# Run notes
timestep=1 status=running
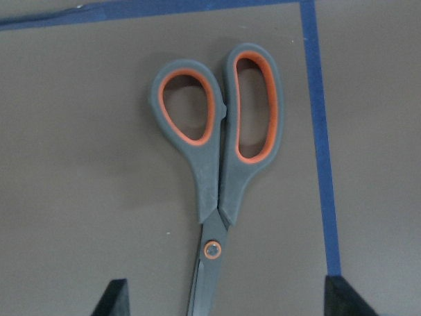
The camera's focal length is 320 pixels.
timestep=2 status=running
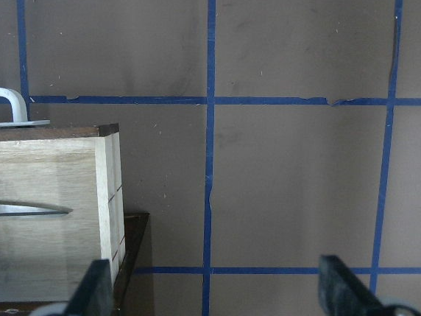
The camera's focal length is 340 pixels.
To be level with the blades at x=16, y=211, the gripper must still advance 178 millimeters.
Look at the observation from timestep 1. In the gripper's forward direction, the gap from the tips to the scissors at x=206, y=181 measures 28 millimeters.
